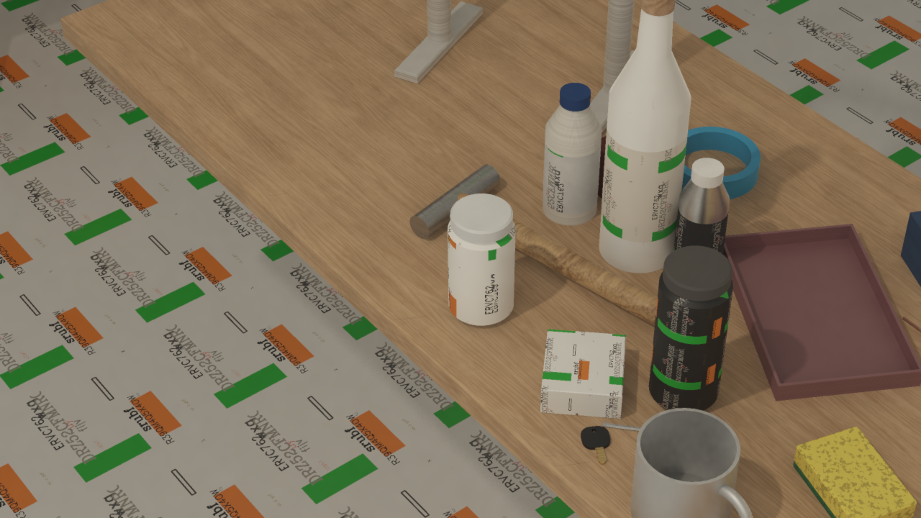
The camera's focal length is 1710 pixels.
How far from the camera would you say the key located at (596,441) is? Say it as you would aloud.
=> Five feet.
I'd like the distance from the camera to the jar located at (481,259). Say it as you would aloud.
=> Five feet.
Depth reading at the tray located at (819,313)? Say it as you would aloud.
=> Five feet.
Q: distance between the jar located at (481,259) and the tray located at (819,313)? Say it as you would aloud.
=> One foot.
